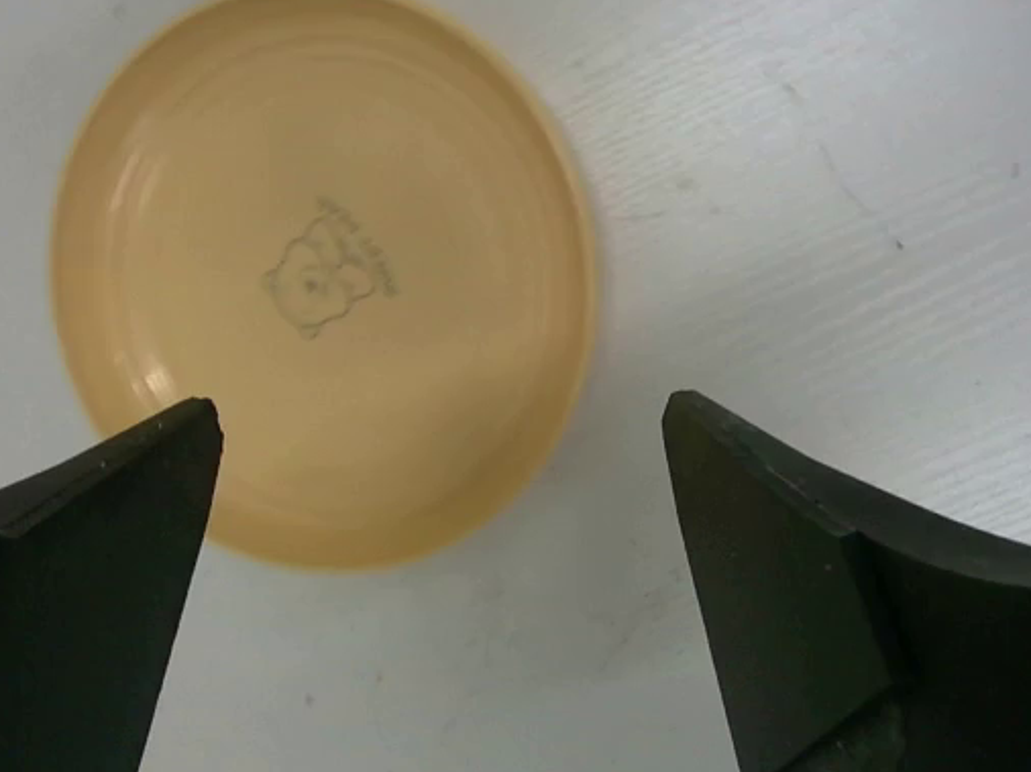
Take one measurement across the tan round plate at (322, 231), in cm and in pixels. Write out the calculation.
True size ≈ 19.8 cm
Opposite edges: (120, 75), (536, 469)
Size in the image = sqrt((536 - 120)^2 + (469 - 75)^2) = 573 px
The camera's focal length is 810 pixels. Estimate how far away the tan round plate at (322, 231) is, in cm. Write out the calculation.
Depth = focal length * true size / size in the image = 810 * 19.8 / 573 = 28.0 cm
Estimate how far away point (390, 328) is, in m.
0.28
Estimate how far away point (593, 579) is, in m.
0.28
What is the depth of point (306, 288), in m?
0.28
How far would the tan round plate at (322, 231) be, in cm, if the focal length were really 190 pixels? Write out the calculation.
Depth = focal length * true size / size in the image = 190 * 19.8 / 573 = 6.6 cm
